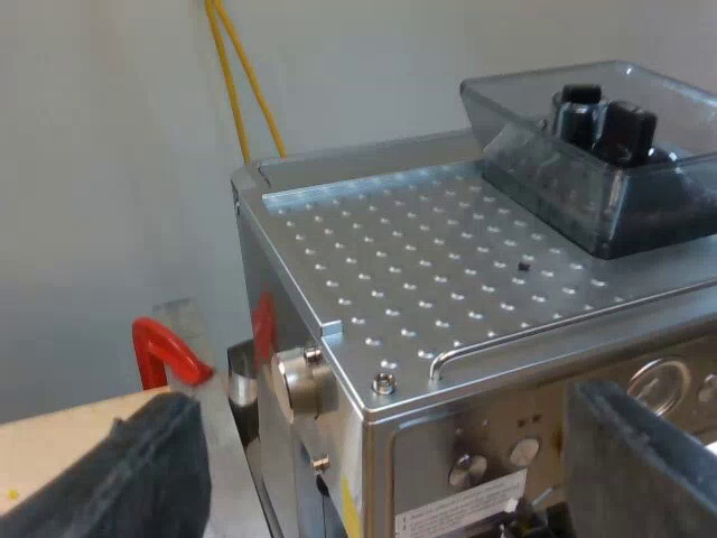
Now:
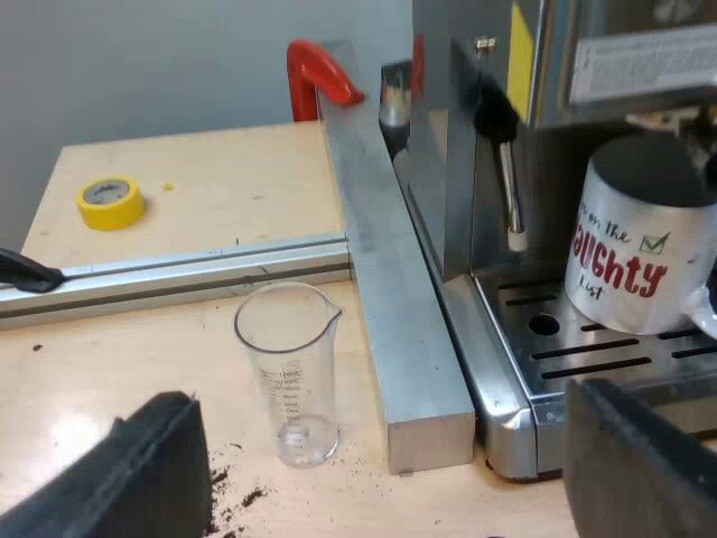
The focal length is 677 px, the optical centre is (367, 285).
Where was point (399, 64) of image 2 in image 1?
[242, 345]
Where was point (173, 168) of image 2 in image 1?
[15, 462]
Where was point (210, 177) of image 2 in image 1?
[56, 469]
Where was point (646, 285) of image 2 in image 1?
out of view
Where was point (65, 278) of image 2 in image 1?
out of view
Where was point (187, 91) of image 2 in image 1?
[27, 359]
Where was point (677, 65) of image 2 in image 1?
[476, 508]
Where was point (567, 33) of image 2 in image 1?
[385, 514]
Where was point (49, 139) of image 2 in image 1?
out of view
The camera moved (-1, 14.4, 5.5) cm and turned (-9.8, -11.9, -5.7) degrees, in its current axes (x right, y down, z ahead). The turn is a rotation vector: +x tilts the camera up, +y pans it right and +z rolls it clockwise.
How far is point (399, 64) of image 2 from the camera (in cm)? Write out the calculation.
In image 1: (242, 345)
Lens distortion: small
Corrected for the turn = (242, 345) rotated by (9.8, 11.9, 5.7) degrees = (385, 223)
Shift in y = 223 - 64 = 159 px
Pixels from centre = 223 - 285 = -62 px
Depth = (focal length * move down - pixels from centre * move ahead) / shift = (677 * 14.4 - (-62) * 5.5) / 159 = (9748.8 - (-341)) / 159 = 10089.8 / 159 = 63.5 cm
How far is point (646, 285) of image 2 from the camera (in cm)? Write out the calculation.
In image 1: out of view, so can't triangulate
Estimated depth ≈ 38.6 cm
